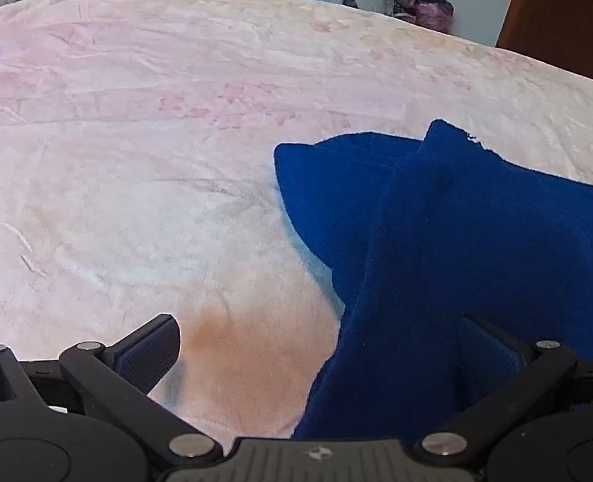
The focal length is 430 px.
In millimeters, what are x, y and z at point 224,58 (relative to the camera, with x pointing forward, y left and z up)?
(362, 67, 165)

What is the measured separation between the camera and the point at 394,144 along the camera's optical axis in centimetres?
27.7

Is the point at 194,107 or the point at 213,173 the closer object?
the point at 213,173

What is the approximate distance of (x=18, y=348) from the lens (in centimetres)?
14.2

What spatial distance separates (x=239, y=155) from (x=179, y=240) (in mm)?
79

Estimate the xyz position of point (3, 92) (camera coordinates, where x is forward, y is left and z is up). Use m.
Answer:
(0.271, 0.237, 0.114)

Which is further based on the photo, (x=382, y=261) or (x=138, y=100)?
(x=138, y=100)

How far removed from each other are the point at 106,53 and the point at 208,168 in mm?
202

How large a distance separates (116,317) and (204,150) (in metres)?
0.12

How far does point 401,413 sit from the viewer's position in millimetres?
129

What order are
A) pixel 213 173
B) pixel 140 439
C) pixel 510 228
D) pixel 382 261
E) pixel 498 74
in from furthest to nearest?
pixel 498 74 > pixel 213 173 > pixel 510 228 > pixel 382 261 > pixel 140 439

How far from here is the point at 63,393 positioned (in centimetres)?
8.6

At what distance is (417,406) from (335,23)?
1.674 feet

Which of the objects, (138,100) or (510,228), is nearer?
(510,228)

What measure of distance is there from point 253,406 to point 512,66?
0.60 meters

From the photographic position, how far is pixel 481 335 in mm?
112

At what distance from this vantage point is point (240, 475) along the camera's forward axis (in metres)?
0.06

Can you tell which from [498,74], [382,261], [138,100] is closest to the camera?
[382,261]

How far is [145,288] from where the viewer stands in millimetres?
177

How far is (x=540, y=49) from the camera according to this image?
1.99 meters

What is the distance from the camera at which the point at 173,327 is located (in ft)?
0.44

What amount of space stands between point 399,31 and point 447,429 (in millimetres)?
594

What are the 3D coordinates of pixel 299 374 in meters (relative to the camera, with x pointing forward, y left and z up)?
(0.163, -0.001, -0.052)
